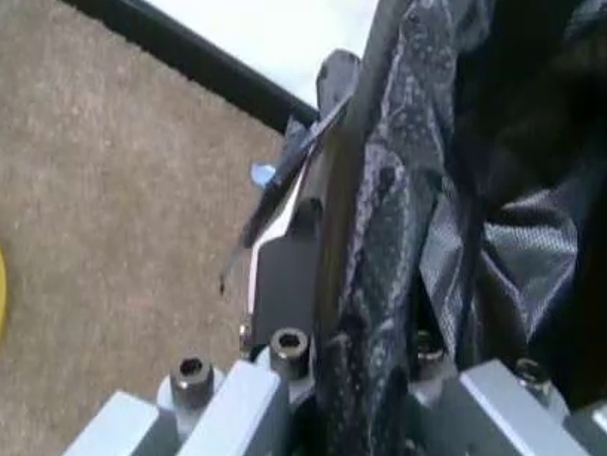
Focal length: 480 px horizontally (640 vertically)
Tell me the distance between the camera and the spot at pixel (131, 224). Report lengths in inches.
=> roughly 19.5 inches
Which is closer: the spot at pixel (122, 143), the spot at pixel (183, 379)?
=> the spot at pixel (183, 379)
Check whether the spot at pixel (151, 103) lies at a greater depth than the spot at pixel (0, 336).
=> yes
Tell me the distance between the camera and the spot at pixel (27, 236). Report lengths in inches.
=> roughly 17.3 inches
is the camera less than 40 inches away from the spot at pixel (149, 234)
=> yes
